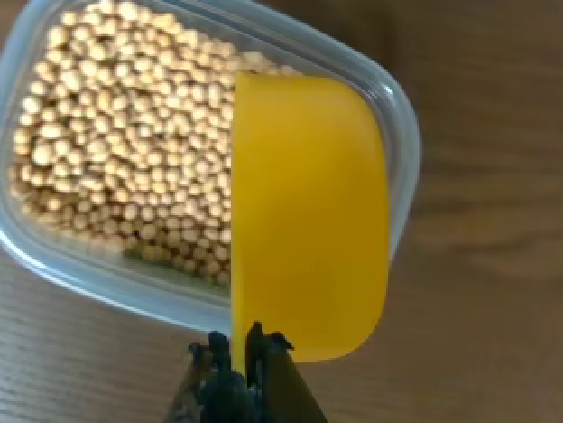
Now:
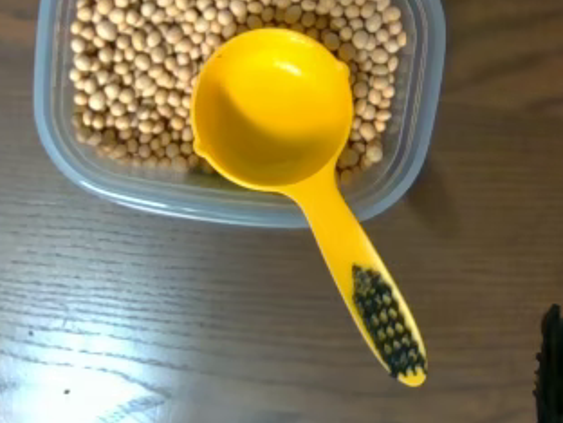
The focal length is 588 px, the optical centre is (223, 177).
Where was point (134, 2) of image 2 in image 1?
[110, 58]
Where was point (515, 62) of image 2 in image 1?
[443, 205]
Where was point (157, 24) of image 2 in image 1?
[128, 88]
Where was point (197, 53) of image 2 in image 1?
[161, 128]
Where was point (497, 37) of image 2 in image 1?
[431, 178]
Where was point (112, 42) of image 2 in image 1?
[76, 94]
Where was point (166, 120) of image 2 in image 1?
[111, 192]
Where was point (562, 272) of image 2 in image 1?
[456, 417]
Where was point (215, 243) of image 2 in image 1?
[122, 337]
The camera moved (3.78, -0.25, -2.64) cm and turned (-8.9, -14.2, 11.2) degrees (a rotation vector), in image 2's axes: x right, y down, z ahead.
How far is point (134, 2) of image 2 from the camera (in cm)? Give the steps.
In image 1: (110, 58)
Lens distortion: small
Without the rotation = (110, 58) rotated by (8.9, 14.2, -11.2) degrees = (224, -26)
Parallax in x = 224 − 134 = 90 px
Pixels from centre = 224 − 223 = 1 px
Depth = (focal length × move right − pixels from centre × move ahead) / parallax = (588 × 3.78 − 1 × (-2.64)) / 90 = (2222.64 − (-2.64)) / 90 = 2225.28 / 90 = 24.7 cm
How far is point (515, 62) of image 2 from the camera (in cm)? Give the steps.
In image 1: (443, 205)
Lens distortion: small
Without the rotation = (443, 205) rotated by (8.9, 14.2, -11.2) degrees = (625, 45)
Parallax in x = 625 − 515 = 110 px
Pixels from centre = 625 − 223 = 402 px
Depth = (focal length × move right − pixels from centre × move ahead) / parallax = (588 × 3.78 − 402 × (-2.64)) / 110 = (2222.64 − (-1061.28)) / 110 = 3283.92 / 110 = 29.9 cm
